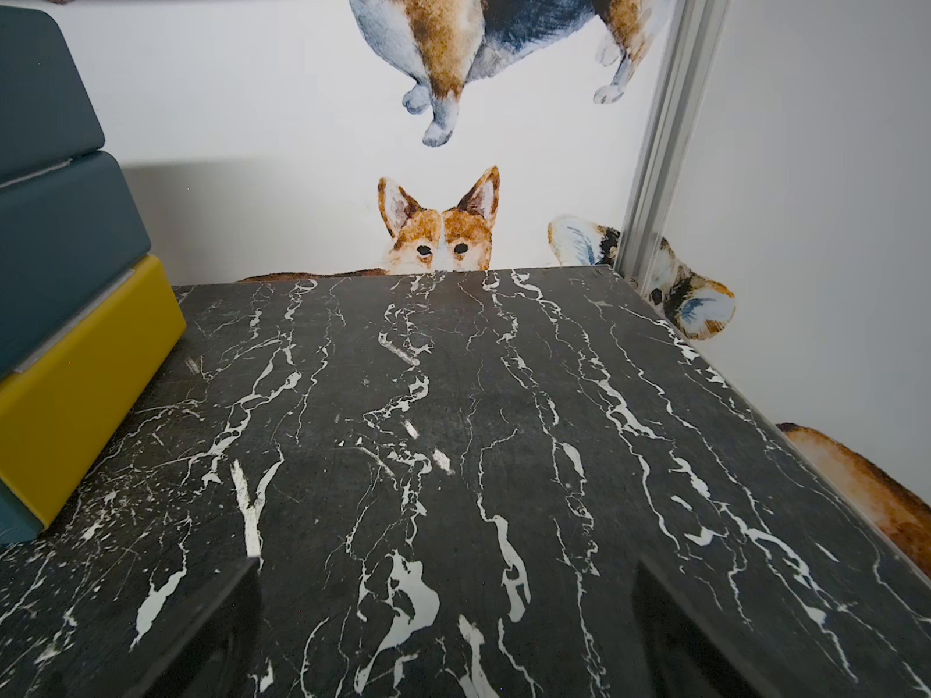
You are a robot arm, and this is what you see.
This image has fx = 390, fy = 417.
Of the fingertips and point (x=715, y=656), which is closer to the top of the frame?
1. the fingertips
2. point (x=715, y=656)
1
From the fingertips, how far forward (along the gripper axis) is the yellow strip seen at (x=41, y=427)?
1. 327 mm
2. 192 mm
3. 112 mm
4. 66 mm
3
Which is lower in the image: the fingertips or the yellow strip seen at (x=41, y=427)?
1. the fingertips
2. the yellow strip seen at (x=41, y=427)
1
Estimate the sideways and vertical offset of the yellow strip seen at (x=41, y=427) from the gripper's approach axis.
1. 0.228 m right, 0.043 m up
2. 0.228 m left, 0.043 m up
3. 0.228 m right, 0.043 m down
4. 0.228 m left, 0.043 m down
4
